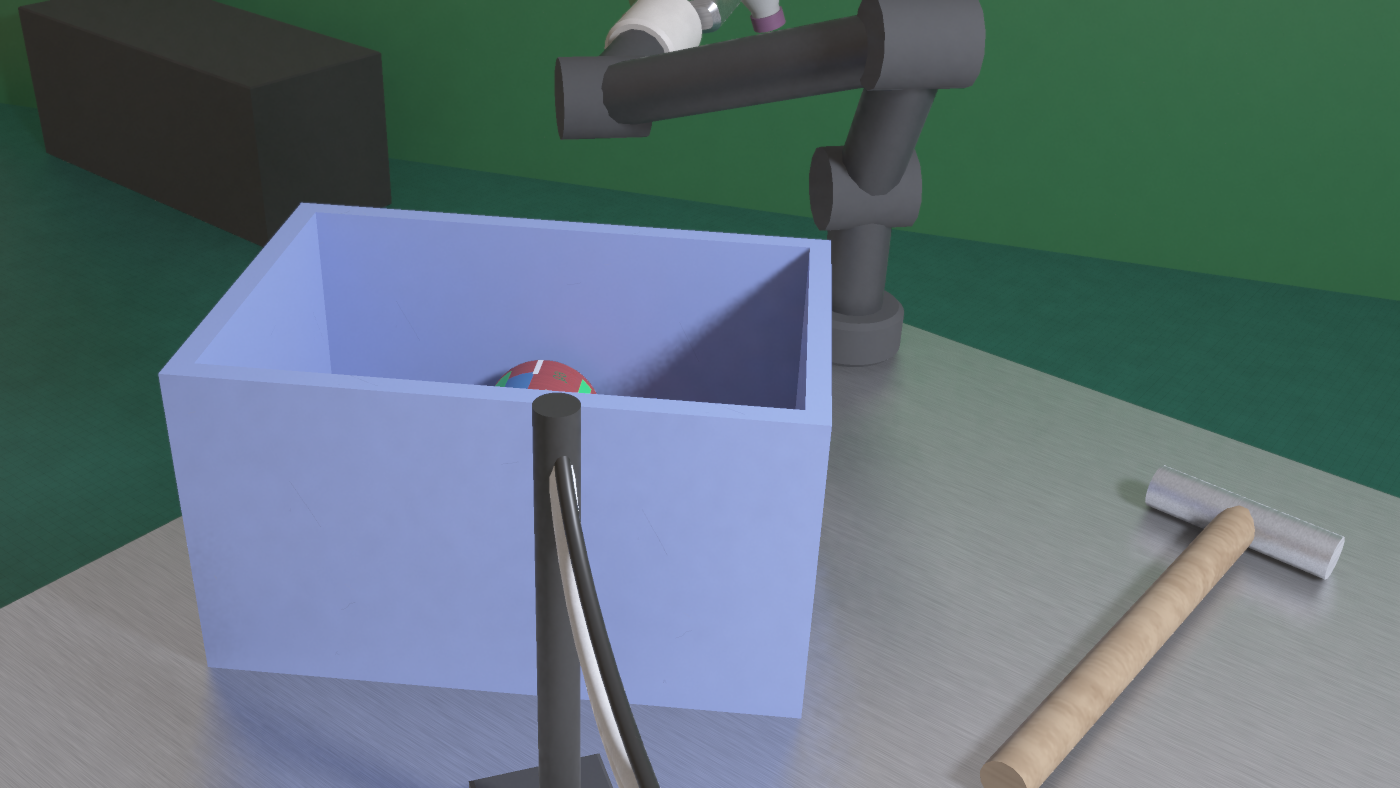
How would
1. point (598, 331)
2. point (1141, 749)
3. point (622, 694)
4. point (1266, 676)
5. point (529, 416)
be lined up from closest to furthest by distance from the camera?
point (622, 694), point (529, 416), point (1141, 749), point (1266, 676), point (598, 331)

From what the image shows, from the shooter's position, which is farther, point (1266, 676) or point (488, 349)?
point (488, 349)

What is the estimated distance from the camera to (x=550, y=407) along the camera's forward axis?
0.504m

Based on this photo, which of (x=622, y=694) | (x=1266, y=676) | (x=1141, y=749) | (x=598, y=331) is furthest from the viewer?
(x=598, y=331)

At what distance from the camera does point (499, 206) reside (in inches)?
138.76

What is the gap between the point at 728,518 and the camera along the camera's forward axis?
650mm

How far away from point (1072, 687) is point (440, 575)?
312mm

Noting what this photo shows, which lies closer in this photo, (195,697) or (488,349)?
(195,697)

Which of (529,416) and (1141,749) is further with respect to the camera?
(1141,749)

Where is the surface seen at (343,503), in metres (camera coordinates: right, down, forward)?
(-0.166, 0.051, 0.663)

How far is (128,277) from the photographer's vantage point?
10.163ft

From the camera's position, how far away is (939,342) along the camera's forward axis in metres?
1.061

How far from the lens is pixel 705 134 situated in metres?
3.515

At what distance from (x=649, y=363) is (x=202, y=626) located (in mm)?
282

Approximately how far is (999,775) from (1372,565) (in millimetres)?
326

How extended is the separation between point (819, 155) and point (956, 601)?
342 millimetres

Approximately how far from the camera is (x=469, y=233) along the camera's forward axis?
79.7 cm

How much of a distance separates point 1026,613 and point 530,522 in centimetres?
29.4

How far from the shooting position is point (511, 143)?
12.015 ft

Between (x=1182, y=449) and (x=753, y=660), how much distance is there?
39.8 cm

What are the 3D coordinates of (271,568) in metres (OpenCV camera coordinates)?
(-0.206, 0.084, 0.685)

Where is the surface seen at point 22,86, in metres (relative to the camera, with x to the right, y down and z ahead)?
(-1.883, -0.855, 3.964)

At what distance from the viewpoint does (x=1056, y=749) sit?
0.667m
